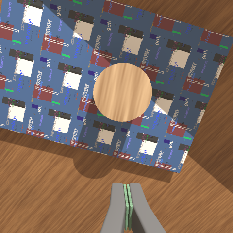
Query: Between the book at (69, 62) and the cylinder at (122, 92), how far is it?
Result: 7 centimetres
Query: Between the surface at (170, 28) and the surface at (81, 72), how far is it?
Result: 10 centimetres
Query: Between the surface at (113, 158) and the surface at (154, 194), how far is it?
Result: 7 centimetres
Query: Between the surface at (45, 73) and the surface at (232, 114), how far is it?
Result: 22 centimetres
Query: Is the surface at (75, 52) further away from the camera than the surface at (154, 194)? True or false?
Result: false
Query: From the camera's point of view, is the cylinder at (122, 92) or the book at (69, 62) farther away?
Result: the book
